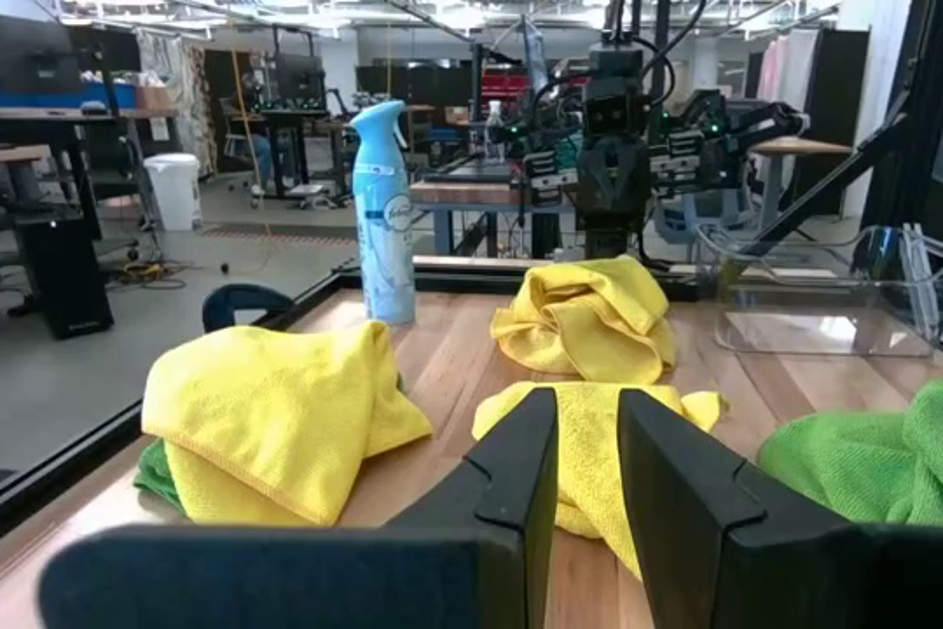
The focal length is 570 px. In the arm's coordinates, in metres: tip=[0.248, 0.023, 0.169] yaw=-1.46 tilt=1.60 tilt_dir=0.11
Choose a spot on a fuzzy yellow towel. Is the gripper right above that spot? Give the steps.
Fuzzy yellow towel: at (591, 481)
Spot straight below the gripper: below the picture
Offset right in the picture ≈ 0.015 m
Offset up in the picture ≈ 0.171 m
Picture right, in the arm's axes = (cos(yaw), sin(yaw)) = (cos(-1.46), sin(-1.46)) = (0.111, -0.994)
Picture up, in the arm's axes = (-sin(yaw), cos(yaw)) = (0.994, 0.111)
Move = offset right × picture right + offset up × picture up = 0.015 × (0.111, -0.994) + 0.171 × (0.994, 0.111) = (0.172, 0.004) m
New position = tip + move = (0.248, 0.023) + (0.172, 0.004) = (0.420, 0.027) m
Length of the move = √(0.172² + 0.004²) = 0.172 m
Lined up (within 0.02 m)? 0.172 ≥ 0.02, so no
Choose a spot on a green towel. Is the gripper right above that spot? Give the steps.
Green towel: at (924, 465)
Spot straight below the gripper: below the picture
Offset right in the picture ≈ 0.200 m
Offset up in the picture ≈ 0.171 m
Picture right, in the arm's axes = (cos(yaw), sin(yaw)) = (cos(-1.46), sin(-1.46)) = (0.111, -0.994)
Picture up, in the arm's axes = (-sin(yaw), cos(yaw)) = (0.994, 0.111)
Move = offset right × picture right + offset up × picture up = 0.200 × (0.111, -0.994) + 0.171 × (0.994, 0.111) = (0.192, -0.180) m
New position = tip + move = (0.248, 0.023) + (0.192, -0.180) = (0.440, -0.157) m
Length of the move = √(0.192² + (-0.180)²) = 0.263 m
Lined up (within 0.02 m)? 0.263 ≥ 0.02, so no
